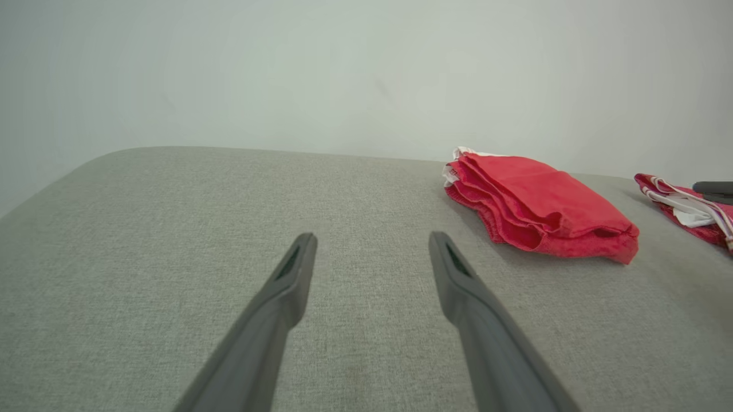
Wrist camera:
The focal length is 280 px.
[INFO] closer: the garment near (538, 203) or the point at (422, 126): garment near (538, 203)
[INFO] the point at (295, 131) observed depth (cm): 60
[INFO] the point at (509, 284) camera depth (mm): 234
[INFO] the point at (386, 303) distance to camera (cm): 20
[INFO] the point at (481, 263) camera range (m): 0.25
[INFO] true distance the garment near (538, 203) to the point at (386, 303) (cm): 17
